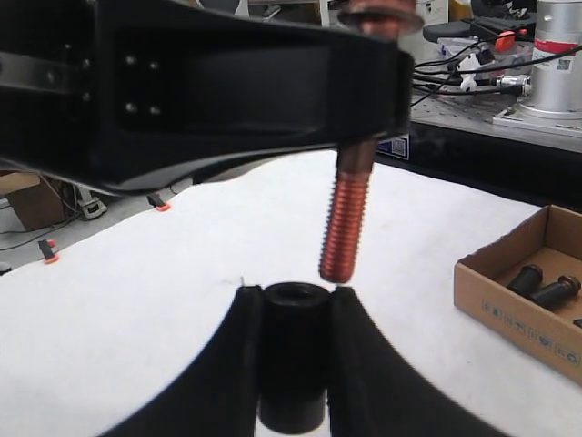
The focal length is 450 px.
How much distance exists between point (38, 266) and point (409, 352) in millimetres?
484

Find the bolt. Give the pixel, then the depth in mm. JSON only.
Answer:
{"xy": [346, 223], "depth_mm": 113}

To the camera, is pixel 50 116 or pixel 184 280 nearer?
pixel 50 116

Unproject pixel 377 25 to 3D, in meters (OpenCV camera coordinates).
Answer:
(0.019, -0.041, 0.106)

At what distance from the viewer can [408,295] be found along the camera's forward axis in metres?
0.45

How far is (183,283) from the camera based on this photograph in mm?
514

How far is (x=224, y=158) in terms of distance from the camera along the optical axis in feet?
0.36

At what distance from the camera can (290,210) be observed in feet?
2.07

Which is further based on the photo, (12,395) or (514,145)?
(514,145)

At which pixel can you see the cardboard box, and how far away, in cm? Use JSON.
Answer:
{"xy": [514, 314], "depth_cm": 36.0}

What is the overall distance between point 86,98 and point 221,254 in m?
0.46

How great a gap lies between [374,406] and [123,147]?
0.08 m

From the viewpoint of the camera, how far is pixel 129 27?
0.10 meters

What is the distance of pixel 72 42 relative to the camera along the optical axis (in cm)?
10.6

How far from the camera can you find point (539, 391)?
33.4cm

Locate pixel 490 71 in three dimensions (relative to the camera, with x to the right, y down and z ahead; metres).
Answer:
(0.304, -0.198, 0.700)

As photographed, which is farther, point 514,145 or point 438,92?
point 438,92

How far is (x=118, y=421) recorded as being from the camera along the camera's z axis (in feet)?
1.19

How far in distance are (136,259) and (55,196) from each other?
192.4cm
